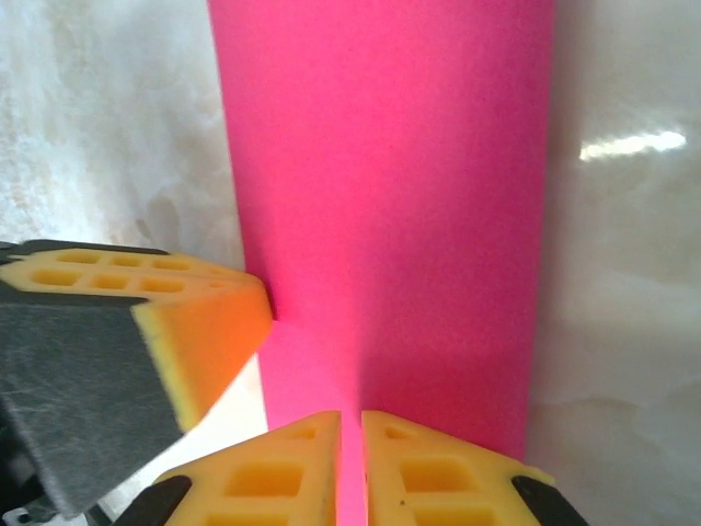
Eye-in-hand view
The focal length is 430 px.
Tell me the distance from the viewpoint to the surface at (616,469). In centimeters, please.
I'd estimate 7.3 cm.
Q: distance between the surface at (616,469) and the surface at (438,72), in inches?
Around 2.9 in, point to point.
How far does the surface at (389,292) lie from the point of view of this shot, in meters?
Depth: 0.092 m.
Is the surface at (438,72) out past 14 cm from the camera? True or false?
false
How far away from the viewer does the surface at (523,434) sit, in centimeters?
It's roughly 8.2 cm from the lens.
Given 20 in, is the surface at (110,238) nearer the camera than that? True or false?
true
